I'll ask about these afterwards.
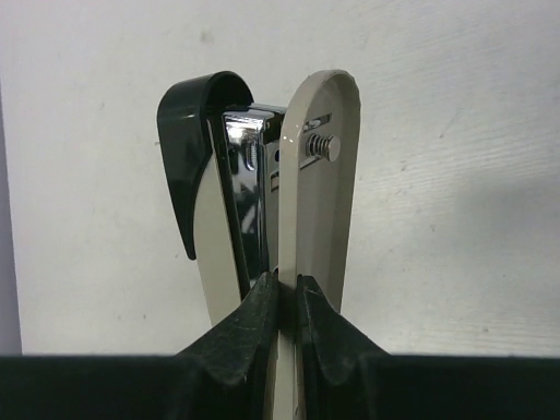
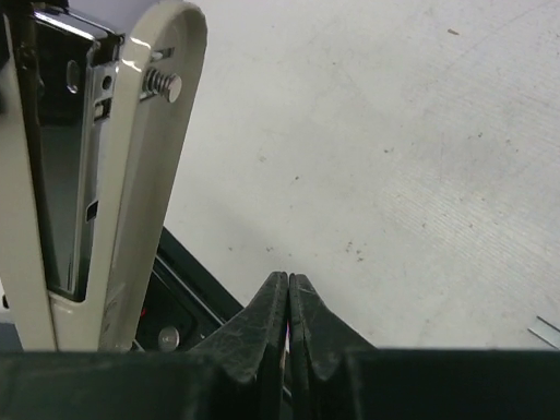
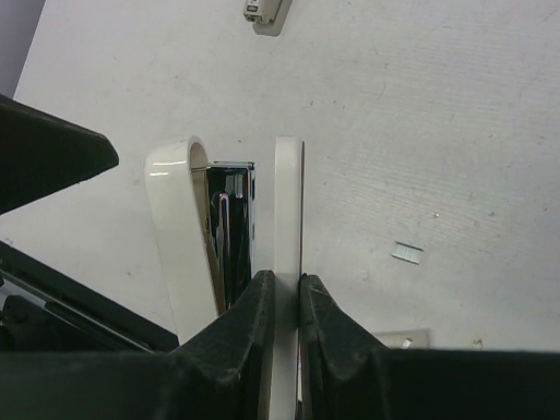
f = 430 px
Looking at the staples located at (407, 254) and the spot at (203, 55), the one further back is the spot at (203, 55).
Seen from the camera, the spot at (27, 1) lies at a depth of 0.69 m.
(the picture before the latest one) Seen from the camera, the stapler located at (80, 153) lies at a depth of 0.12 m.
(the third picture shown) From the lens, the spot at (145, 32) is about 0.55 m away.
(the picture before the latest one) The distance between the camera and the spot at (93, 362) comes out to 0.03 m.
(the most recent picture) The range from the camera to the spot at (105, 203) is 0.53 m.
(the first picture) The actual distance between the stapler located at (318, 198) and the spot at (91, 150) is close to 0.52 m.
